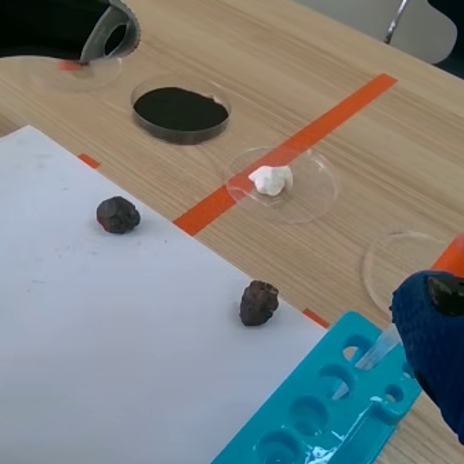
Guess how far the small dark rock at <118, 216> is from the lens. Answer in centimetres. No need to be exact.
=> 37
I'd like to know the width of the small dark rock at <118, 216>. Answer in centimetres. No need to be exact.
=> 3
